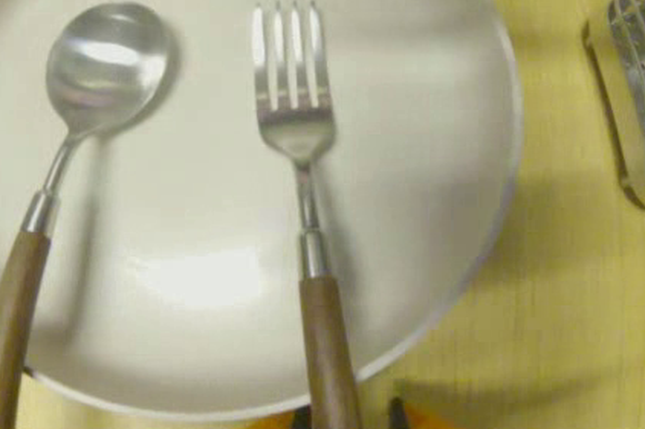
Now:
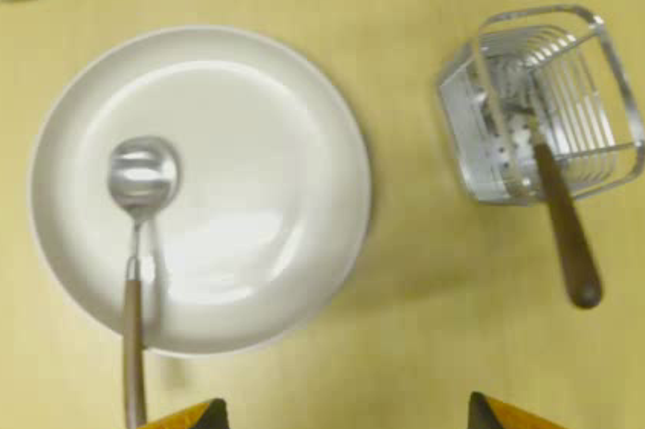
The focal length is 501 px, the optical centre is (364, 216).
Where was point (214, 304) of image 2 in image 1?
[180, 309]
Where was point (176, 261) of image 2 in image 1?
[130, 221]
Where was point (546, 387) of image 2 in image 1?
out of view
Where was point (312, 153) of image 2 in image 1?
[407, 69]
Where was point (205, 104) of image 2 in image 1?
out of view
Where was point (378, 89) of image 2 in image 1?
[506, 12]
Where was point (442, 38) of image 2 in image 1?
out of view
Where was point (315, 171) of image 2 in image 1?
[408, 98]
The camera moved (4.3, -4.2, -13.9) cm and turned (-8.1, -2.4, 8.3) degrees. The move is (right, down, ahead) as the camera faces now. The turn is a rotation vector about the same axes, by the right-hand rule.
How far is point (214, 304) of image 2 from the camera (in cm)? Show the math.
Same point in image 1: (180, 309)
Lens distortion: too large to triangulate
Depth by eye ≈ 29.4 cm
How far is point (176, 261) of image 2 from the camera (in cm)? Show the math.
Same point in image 1: (130, 221)
Lens distortion: too large to triangulate
Depth by eye ≈ 29.4 cm
